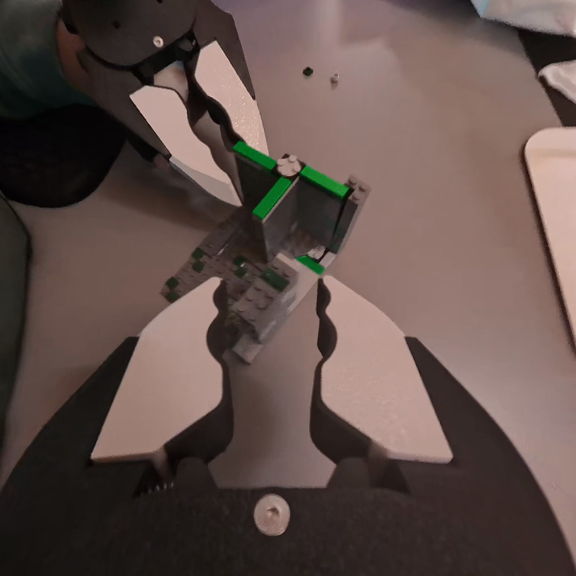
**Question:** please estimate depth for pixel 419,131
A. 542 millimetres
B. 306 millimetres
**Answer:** B.

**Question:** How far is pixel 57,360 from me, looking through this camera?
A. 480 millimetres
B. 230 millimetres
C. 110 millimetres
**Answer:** B.

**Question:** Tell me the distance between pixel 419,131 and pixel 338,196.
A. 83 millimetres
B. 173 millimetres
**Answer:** B.

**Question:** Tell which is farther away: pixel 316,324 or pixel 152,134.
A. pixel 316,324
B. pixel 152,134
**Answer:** A.

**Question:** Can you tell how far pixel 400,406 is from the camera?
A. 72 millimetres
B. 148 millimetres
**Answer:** A.

